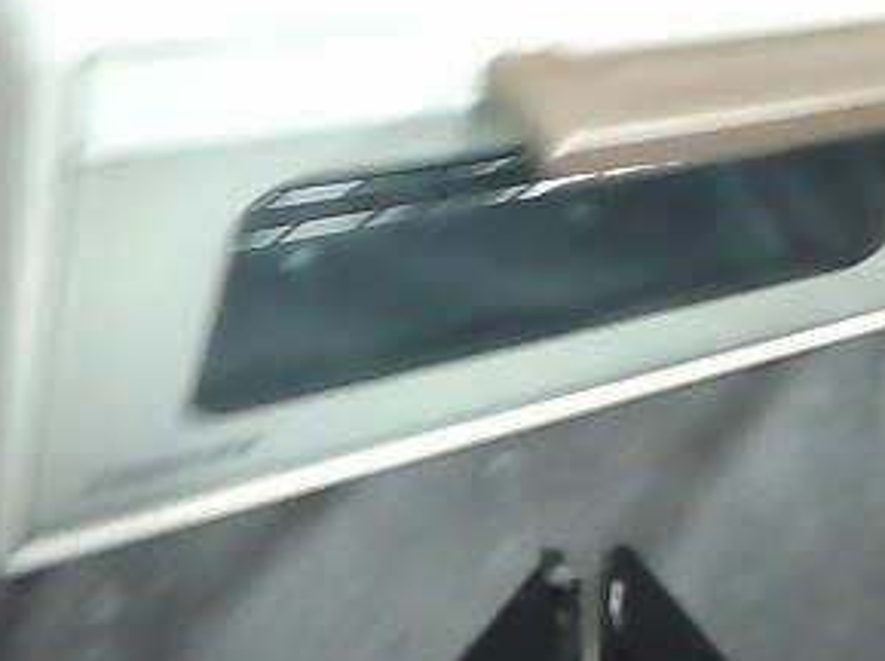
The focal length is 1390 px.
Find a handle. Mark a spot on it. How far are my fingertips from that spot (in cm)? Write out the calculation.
Where the fingertips would meet: at (592, 539), depth ≈ 13.3 cm
Handle: at (785, 90), depth ≈ 27.8 cm
Forward = object depth - fingertip depth = 27.8 - 13.3 = 14.5 cm
Right of the fingertips ≈ 3.9 cm
Down from the fingertips ≈ -6.1 cm
Straight-line distance = √(forward² + right² + down²) = √(14.5² + 3.9² + (-6.1)²) = 16.2 cm
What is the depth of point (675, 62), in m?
0.27
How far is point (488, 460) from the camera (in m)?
0.44
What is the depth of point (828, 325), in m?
0.48
